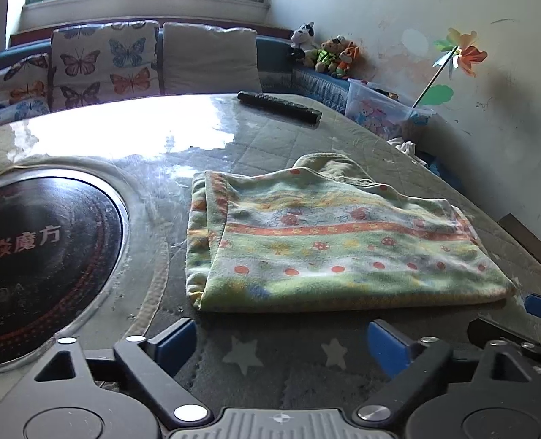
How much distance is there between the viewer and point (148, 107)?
1.610 ft

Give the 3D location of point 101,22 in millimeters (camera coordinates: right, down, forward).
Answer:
(-1177, -1400, 1631)

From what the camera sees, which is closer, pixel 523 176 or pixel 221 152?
pixel 221 152

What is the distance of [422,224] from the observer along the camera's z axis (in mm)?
301

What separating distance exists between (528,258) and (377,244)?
309mm

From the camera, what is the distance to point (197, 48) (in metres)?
1.586

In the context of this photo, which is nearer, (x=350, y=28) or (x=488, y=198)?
(x=488, y=198)

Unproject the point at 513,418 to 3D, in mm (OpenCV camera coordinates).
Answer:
(52, 41, 41)

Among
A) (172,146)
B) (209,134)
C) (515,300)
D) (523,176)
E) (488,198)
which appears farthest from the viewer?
(488,198)

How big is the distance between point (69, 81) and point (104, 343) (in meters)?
1.657

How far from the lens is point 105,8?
1.707m

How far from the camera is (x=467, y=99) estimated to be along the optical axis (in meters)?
1.285

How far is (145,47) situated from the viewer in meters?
1.428

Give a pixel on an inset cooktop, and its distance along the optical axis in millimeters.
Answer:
(23, 263), 193 millimeters

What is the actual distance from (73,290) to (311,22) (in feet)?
7.895

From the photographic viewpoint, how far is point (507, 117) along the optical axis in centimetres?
112.3

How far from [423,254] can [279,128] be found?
0.322 meters

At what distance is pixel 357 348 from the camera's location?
0.194 m
